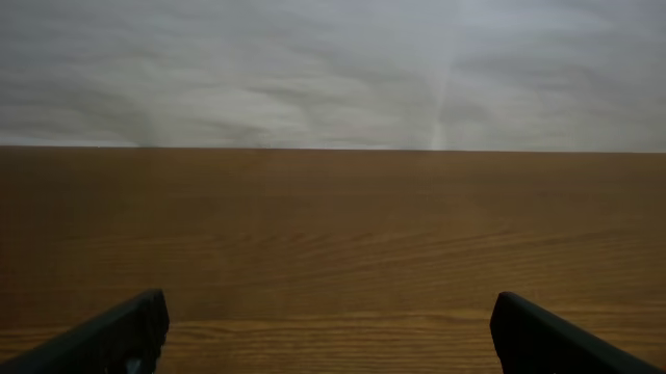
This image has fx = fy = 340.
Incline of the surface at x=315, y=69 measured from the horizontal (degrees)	89
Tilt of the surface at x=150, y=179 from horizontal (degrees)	0
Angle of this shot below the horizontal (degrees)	30
